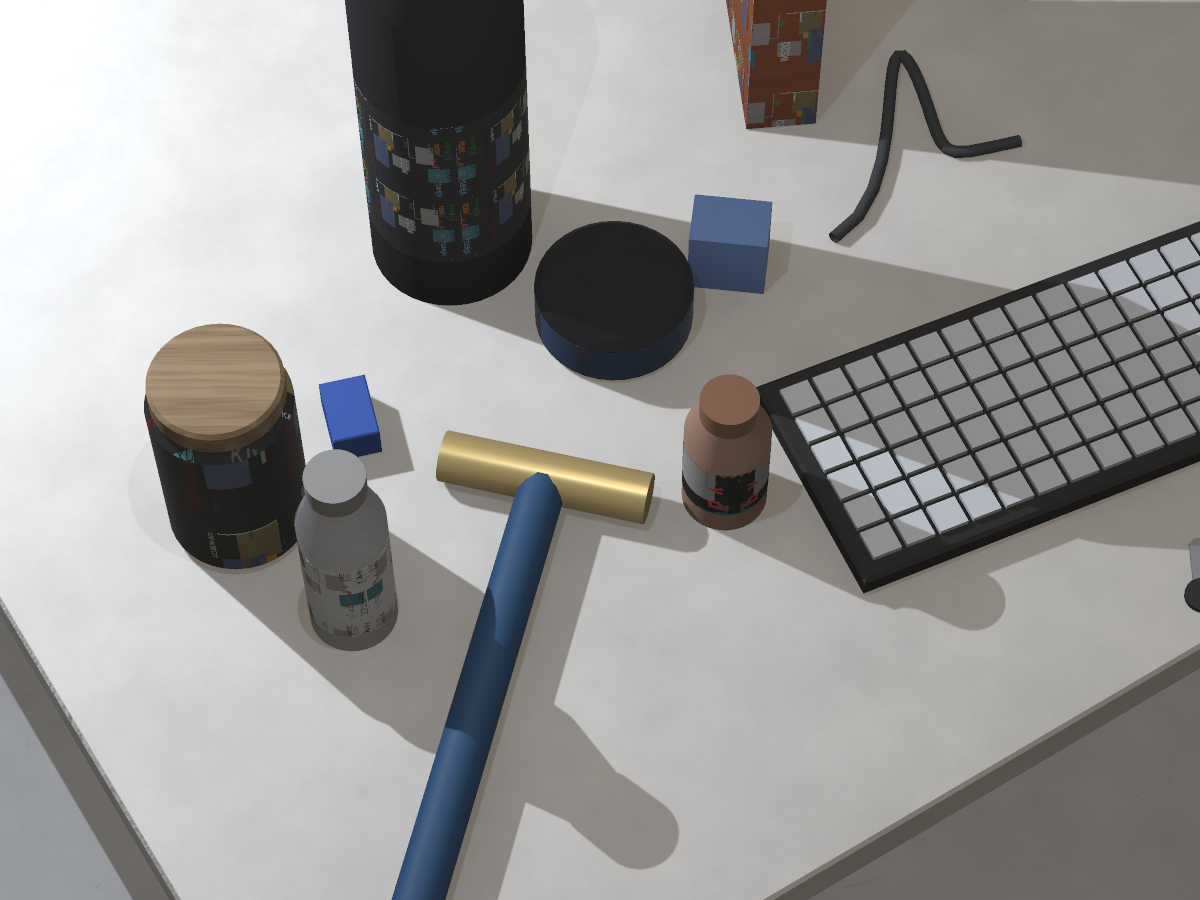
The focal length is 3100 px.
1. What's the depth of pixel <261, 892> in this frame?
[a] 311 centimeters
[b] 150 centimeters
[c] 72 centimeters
[b]
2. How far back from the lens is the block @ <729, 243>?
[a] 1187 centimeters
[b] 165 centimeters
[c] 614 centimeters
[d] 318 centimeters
[b]
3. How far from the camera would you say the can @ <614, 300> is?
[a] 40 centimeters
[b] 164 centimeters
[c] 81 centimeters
[b]
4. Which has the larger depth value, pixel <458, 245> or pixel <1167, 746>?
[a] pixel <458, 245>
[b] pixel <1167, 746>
[b]
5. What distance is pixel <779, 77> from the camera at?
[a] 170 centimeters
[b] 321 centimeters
[a]
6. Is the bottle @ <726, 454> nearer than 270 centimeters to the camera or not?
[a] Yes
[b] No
[a]
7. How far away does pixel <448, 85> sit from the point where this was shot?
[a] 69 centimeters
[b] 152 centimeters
[b]
